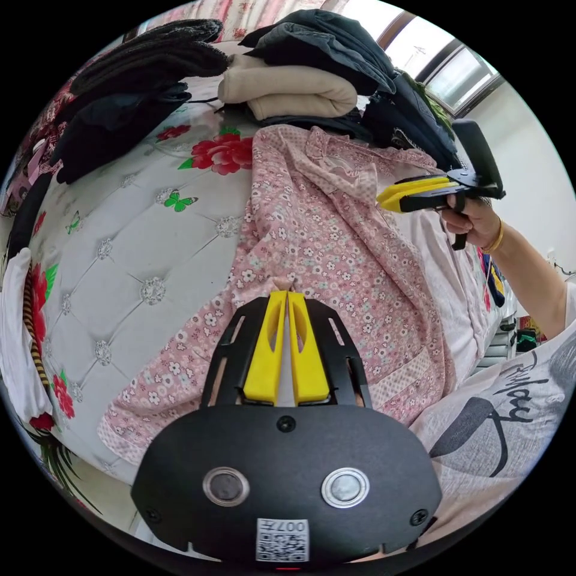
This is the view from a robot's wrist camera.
Pixel (324, 371) closer than pixel (405, 309)? True or false?
=> true
Depth reading at pixel (377, 374)? Roughly is fine. Write numbers in words.
=> eighteen centimetres
I want to know how far pixel (281, 209) is from the camera. Roughly is fine. Write numbers in words.
=> seventeen centimetres
Quick check: how far is pixel (405, 309) from pixel (407, 414)? Roughly is fine. Write numbers in words.
=> sixteen centimetres
Which is closer to where the photo was taken from, pixel (389, 216) or pixel (299, 362)?
=> pixel (299, 362)
Find the depth of pixel (407, 414). Roughly is fine. Write numbers in words.
=> eighteen centimetres
For the log: distance between pixel (389, 216) and pixel (281, 209)? Roughly is fine. Write numbers in words.
=> nineteen centimetres
What's the straight distance from pixel (324, 371) over to pixel (377, 374)? Roughly is fine. Write numbers in words.
=> sixteen centimetres
